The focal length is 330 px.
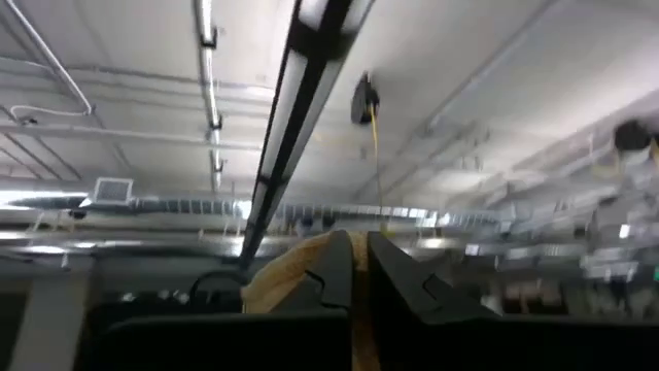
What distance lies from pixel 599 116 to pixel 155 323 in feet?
9.346

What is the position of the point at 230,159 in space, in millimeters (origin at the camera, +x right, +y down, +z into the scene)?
(-910, -259, 3008)

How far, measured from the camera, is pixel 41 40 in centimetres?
191.6

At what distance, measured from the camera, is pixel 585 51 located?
5.658 ft

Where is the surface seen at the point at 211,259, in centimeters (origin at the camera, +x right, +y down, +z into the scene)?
(-143.9, 86.1, 400.9)

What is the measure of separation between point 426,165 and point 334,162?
2.722ft

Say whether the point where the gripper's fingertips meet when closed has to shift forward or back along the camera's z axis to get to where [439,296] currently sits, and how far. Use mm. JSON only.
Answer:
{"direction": "back", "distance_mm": 44}

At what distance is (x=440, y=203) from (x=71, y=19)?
340.4 cm

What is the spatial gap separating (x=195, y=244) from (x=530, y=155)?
11.885 feet

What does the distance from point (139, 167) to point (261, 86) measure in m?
1.789

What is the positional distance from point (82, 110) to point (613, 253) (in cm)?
525.9

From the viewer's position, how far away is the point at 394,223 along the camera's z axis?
421.3cm

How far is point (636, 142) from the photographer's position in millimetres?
2269

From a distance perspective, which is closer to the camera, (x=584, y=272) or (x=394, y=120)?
(x=394, y=120)

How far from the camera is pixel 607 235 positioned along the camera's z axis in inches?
135.41

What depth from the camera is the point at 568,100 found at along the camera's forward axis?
2.069 meters

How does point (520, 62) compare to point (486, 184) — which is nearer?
point (520, 62)

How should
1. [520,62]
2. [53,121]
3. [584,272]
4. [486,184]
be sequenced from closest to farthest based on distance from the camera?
[520,62] → [53,121] → [486,184] → [584,272]

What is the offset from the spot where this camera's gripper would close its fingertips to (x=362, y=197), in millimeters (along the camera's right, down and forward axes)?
(341, 85, 3527)

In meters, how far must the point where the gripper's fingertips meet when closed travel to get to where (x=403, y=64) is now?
2.002

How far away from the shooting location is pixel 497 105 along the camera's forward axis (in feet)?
7.163

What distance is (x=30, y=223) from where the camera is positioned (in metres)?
3.512

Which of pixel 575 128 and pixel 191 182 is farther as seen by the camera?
pixel 191 182

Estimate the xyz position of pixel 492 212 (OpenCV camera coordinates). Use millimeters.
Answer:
(1821, 280, 3724)

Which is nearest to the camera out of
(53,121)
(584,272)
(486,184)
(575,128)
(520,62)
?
(520,62)

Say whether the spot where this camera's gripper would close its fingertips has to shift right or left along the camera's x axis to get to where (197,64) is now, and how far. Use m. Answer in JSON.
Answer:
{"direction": "left", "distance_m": 0.830}

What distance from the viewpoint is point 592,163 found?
8.764ft
